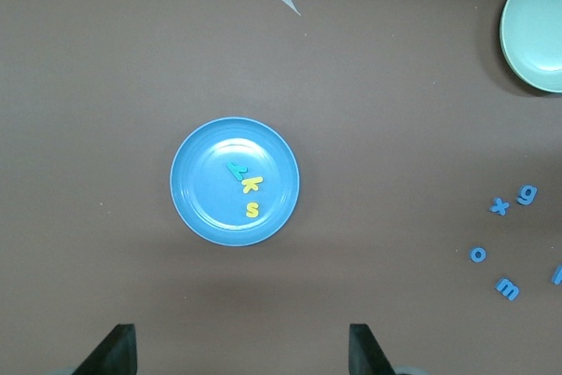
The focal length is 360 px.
finger-to-blue plate at (233, 172) gap (inches)	16.3
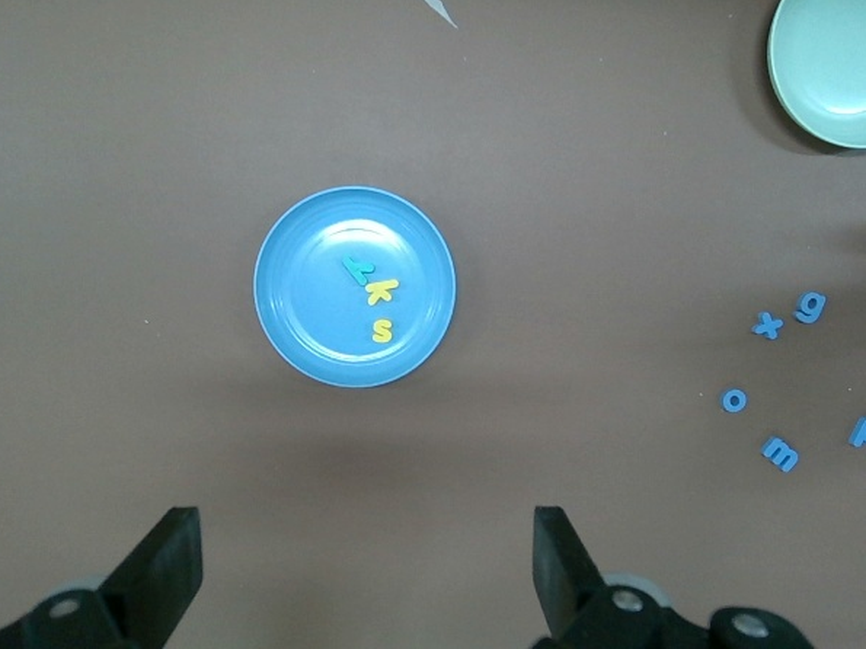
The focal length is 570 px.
finger-to-blue plate at (352, 269) gap (inches)	16.4
